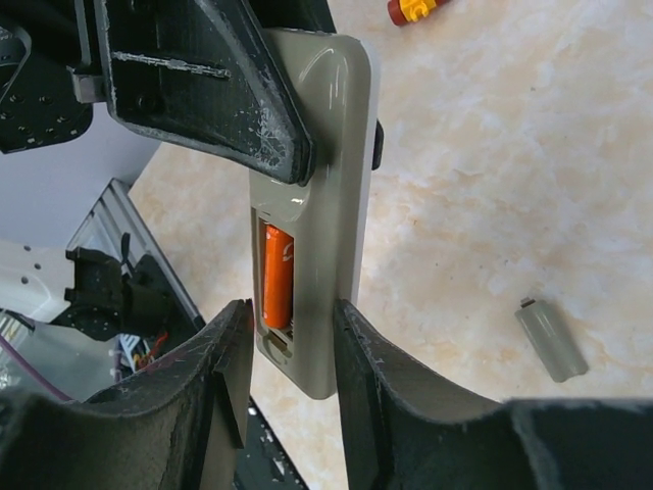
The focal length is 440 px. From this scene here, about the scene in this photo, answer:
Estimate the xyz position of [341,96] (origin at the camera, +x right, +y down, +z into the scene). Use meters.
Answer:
(0.004, -0.038, 0.114)

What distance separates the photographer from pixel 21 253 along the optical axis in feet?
1.33

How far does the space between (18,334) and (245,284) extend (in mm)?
539

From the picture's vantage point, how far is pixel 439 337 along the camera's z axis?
374mm

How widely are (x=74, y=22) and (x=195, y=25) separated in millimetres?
135

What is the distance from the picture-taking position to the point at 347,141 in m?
0.12

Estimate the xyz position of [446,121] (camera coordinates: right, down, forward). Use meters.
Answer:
(0.114, -0.117, 0.428)

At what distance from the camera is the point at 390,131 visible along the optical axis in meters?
0.46

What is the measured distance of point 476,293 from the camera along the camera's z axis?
1.206 ft

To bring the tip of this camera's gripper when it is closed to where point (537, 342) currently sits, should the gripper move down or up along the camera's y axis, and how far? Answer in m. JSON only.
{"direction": "down", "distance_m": 0.050}

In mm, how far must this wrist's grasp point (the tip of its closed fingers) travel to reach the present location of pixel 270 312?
19

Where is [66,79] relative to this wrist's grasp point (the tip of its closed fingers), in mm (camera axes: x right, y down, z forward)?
(-121, -107, 70)

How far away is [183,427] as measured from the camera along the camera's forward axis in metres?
0.06

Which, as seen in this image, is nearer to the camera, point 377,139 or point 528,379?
point 377,139

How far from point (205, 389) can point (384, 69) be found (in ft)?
1.55

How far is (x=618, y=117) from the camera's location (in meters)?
0.35

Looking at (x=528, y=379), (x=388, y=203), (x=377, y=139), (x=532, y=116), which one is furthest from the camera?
(x=388, y=203)

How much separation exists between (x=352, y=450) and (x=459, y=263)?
30.0 cm

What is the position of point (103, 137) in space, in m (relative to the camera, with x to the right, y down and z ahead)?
(-0.364, -0.176, 0.699)

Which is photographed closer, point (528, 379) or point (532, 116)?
point (528, 379)

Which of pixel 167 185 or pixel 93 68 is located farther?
pixel 167 185

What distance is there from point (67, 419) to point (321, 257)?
0.10 m

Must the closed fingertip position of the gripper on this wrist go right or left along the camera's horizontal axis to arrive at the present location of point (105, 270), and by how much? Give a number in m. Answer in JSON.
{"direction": "left", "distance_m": 0.234}

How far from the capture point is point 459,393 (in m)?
0.08

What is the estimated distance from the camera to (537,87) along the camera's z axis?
1.279 feet

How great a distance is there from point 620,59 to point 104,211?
721 mm

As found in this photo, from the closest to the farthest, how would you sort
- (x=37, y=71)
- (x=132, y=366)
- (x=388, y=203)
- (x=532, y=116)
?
(x=37, y=71) < (x=532, y=116) < (x=388, y=203) < (x=132, y=366)
